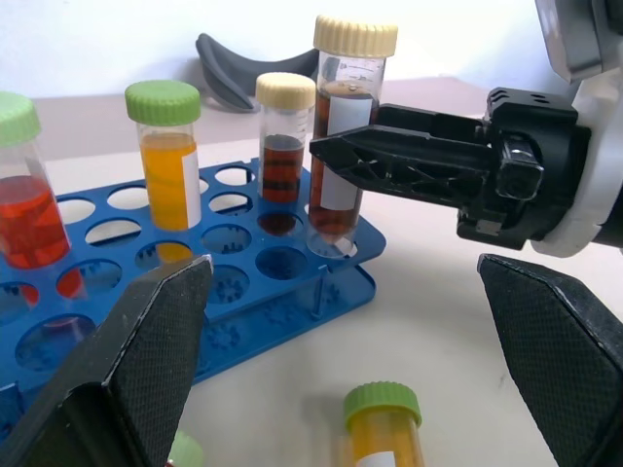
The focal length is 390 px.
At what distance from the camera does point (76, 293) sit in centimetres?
19.2

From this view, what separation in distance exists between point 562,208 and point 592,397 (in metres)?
0.101

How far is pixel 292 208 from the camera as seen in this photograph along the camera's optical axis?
0.251 m

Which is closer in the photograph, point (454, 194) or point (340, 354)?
point (454, 194)

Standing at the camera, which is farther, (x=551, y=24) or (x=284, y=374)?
(x=284, y=374)

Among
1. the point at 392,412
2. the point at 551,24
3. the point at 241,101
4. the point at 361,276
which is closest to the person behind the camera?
the point at 551,24

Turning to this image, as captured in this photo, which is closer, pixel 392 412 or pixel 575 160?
pixel 575 160

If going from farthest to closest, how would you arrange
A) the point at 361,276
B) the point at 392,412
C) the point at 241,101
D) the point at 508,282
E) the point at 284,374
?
the point at 241,101 → the point at 361,276 → the point at 284,374 → the point at 392,412 → the point at 508,282

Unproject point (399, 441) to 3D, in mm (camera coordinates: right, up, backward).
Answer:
(35, -84, -155)

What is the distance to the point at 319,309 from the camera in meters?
0.231

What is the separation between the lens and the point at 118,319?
6.5cm

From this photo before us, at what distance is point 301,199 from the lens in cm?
26.0

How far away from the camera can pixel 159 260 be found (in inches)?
8.44

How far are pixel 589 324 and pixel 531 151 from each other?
8.6 cm

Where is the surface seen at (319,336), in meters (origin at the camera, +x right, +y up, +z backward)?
(0.004, -0.061, -0.229)

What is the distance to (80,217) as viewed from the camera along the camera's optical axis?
9.60 inches

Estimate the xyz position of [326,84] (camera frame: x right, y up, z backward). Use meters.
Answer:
(0.006, 0.065, -0.165)

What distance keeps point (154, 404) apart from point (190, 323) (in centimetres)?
2.1

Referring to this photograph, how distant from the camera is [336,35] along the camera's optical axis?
5.93 inches

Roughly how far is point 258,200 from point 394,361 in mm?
131

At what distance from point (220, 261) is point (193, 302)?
0.120 meters

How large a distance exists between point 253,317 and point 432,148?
0.141m

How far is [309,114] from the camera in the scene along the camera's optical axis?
234 mm
